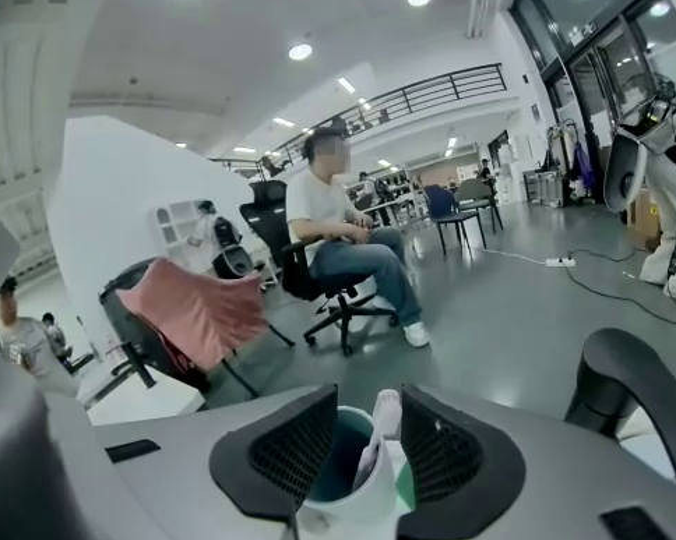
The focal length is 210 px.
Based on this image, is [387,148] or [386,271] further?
[387,148]

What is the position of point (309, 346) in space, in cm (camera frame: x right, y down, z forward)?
(-20.6, 53.1, 141.3)

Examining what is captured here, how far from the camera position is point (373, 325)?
54.41 inches

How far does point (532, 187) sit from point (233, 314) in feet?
17.988

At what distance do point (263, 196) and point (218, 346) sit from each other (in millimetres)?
913

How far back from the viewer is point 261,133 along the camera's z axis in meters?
5.832

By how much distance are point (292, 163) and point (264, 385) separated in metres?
6.343

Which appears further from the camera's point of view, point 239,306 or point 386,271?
point 239,306

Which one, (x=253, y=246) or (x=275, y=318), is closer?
(x=275, y=318)

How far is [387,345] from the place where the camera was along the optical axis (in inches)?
44.38

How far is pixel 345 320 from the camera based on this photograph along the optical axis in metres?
1.321

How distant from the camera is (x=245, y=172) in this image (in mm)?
5974

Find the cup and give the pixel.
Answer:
[327, 476]

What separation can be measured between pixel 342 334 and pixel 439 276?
1052 mm

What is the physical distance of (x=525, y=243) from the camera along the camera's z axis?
1.672 meters

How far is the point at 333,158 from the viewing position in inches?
41.66

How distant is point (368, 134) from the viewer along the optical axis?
483.5 cm

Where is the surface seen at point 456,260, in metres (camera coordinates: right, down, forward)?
(1.191, -0.113, 1.937)
